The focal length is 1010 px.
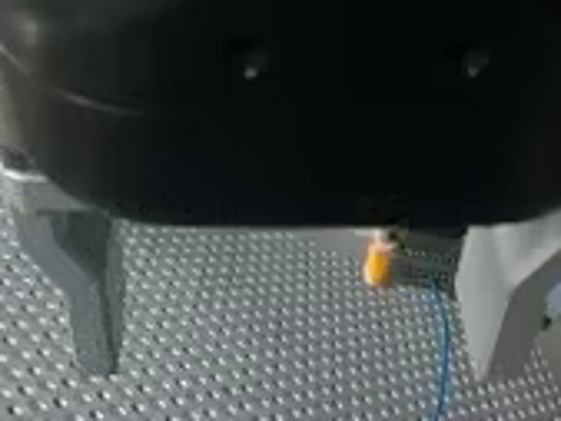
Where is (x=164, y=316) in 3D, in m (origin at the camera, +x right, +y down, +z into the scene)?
(-0.075, 0.068, 0.644)

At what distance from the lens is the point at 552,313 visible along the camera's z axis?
0.92m

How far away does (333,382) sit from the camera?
25.59 inches

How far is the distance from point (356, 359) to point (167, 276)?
143mm

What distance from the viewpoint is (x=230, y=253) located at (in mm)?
768

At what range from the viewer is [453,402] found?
692 mm

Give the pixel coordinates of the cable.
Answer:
(446, 379)

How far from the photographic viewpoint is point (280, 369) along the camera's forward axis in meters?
0.64

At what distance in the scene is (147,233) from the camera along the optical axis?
74.4cm

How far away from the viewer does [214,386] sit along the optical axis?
0.59m

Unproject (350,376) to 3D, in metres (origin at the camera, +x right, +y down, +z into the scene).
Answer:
(0.047, 0.110, 0.667)

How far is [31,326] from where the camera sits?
572 millimetres
